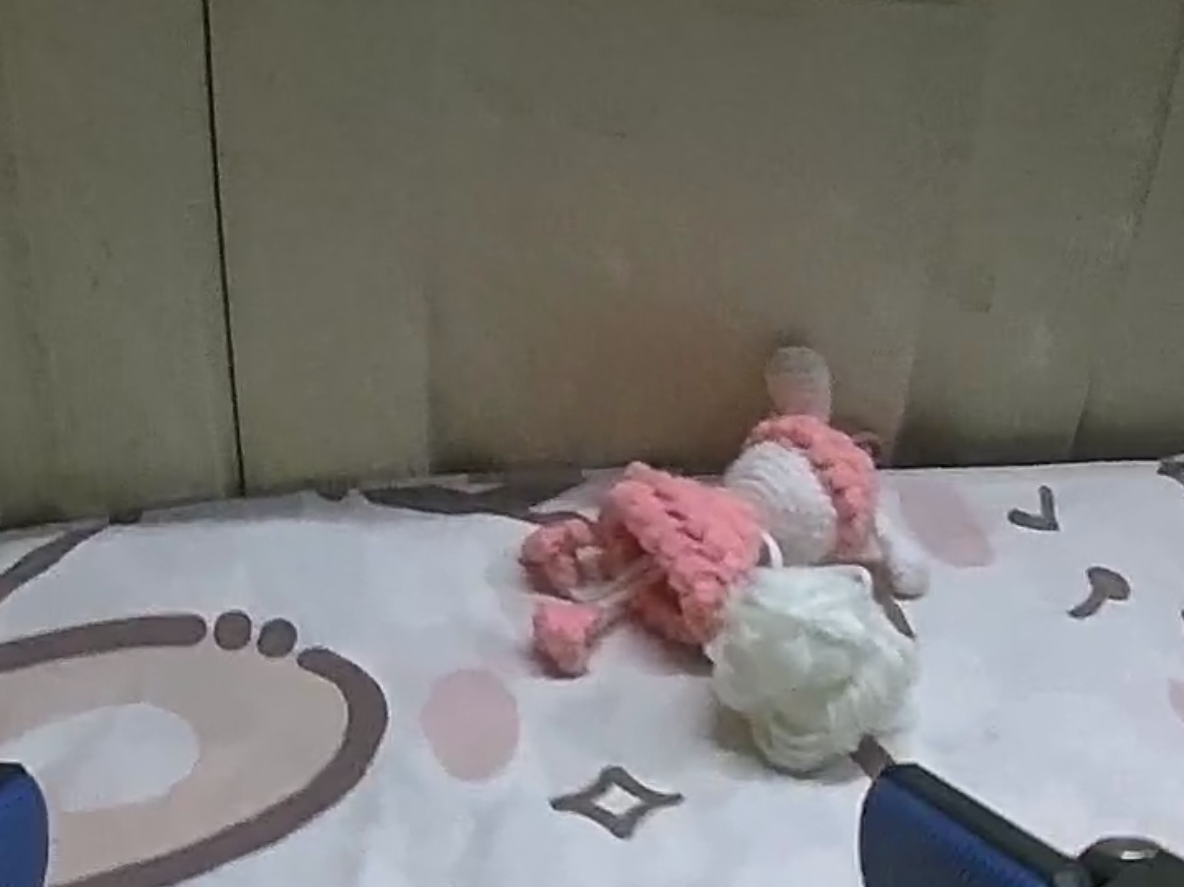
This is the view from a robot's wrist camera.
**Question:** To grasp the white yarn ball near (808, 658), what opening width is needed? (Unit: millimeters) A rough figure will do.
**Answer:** 55

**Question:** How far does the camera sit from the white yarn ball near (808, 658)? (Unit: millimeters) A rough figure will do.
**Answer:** 326

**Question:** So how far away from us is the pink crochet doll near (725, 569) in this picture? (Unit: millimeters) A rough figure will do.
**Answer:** 369

